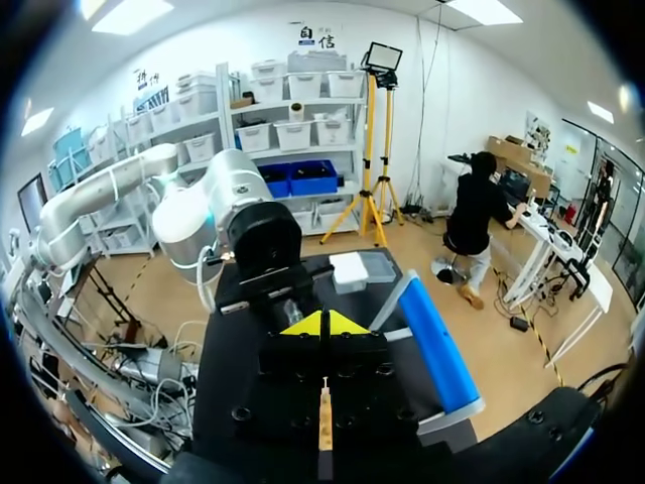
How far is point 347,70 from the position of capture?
1.68 meters

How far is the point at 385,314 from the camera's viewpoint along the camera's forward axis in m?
0.44

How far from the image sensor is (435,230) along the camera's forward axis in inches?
92.07

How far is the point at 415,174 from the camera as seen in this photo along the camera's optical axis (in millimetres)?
2451

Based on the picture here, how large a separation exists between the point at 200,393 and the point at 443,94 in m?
3.16

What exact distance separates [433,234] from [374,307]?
6.533 ft

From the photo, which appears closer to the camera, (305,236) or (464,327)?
(464,327)

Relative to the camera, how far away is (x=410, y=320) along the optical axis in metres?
0.36

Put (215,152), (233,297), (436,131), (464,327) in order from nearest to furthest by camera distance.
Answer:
1. (233,297)
2. (464,327)
3. (215,152)
4. (436,131)

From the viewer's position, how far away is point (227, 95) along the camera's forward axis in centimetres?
129.5

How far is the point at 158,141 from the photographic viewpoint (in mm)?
1708

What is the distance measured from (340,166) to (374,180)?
0.44 metres

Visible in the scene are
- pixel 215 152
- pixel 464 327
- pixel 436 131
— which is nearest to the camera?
pixel 464 327

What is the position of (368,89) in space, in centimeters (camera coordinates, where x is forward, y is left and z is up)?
(135.0, -32.4, 113.7)

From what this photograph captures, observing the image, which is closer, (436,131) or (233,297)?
(233,297)

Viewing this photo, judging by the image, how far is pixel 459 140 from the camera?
223.0cm

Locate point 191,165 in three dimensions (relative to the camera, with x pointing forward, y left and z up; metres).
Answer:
(1.590, 1.232, 0.637)

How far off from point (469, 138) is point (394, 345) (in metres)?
2.95

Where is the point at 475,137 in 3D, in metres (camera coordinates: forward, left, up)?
(2.209, -2.078, 1.370)

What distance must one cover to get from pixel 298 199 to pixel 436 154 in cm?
183.4

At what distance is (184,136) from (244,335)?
7.367ft

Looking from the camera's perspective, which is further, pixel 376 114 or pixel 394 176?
pixel 394 176

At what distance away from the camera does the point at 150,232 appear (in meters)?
2.02
